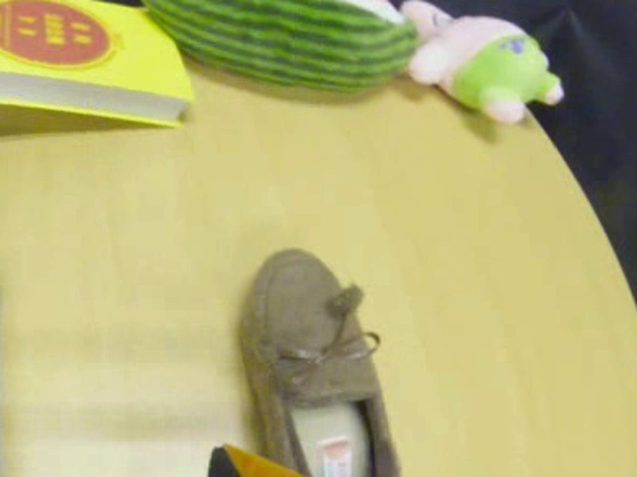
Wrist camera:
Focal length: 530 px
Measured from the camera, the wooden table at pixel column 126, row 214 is 44.1 cm away.
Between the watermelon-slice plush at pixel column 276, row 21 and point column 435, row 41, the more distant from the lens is point column 435, row 41.
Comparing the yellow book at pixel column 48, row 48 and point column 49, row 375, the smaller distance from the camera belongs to point column 49, row 375.
